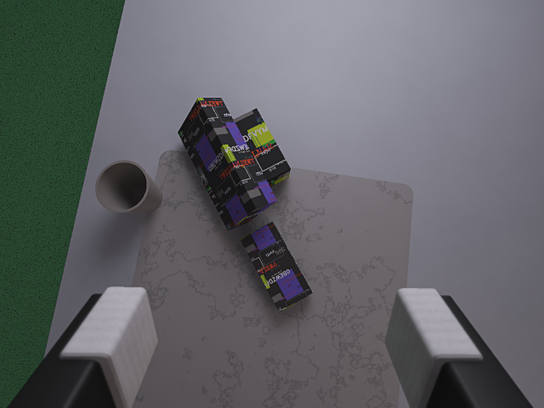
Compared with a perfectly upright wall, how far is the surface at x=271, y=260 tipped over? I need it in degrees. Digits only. 90
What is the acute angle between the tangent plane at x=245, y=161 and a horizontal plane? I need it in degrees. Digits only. 40
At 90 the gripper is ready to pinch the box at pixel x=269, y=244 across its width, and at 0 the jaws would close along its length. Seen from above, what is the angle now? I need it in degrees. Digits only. 61
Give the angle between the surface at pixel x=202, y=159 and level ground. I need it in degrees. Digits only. 50
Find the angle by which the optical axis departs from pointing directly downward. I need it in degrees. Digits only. 10
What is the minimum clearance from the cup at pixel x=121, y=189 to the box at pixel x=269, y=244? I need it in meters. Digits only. 0.127
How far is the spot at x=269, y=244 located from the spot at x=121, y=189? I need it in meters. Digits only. 0.218
